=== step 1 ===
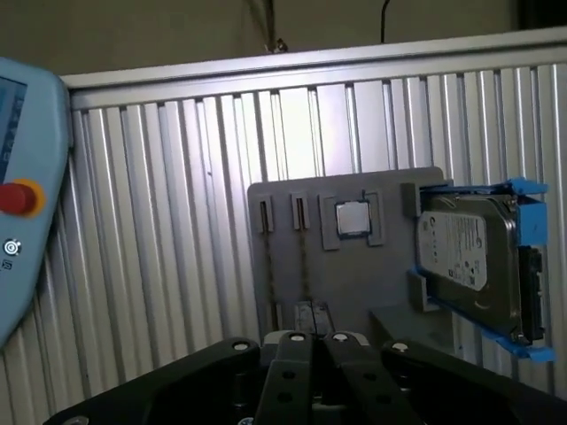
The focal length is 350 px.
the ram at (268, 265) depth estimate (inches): 14.4
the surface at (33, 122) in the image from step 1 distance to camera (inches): 12.9
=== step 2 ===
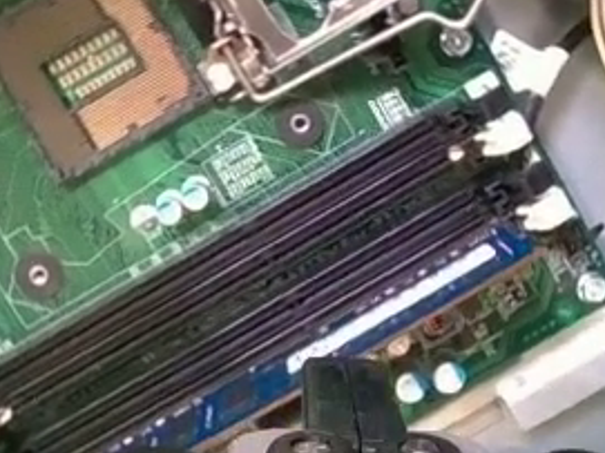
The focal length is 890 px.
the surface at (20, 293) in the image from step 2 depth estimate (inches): 8.7
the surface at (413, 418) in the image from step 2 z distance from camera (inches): 9.1
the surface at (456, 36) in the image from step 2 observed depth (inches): 8.4
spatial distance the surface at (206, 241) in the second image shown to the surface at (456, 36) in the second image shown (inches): 3.1
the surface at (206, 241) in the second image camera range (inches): 8.5
